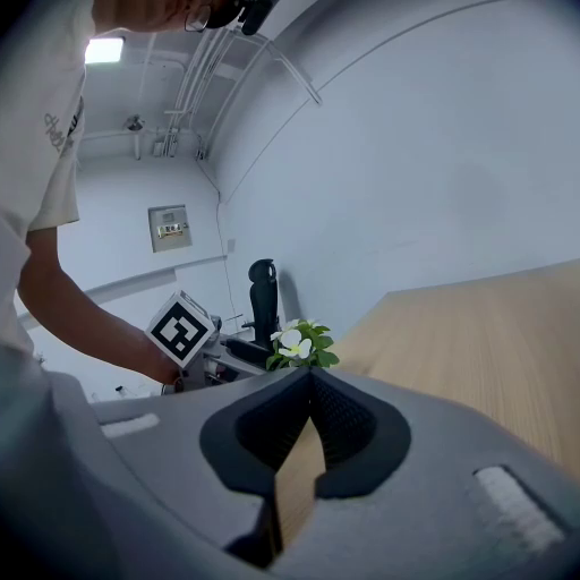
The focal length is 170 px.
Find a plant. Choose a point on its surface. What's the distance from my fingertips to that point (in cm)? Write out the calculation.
Where the fingertips would meet: pixel (299, 366), depth ≈ 10.7 cm
Plant: pixel (301, 343), depth ≈ 26.1 cm
Forward = object depth - fingertip depth = 26.1 - 10.7 = 15.4 cm
Right of the fingertips ≈ -0.6 cm
Down from the fingertips ≈ 3.8 cm
Straight-line distance = √(forward² + right² + down²) = √(15.4² + (-0.6)² + 3.8²) = 15.9 cm
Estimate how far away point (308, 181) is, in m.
1.014
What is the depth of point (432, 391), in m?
0.200
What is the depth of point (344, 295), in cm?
108.3
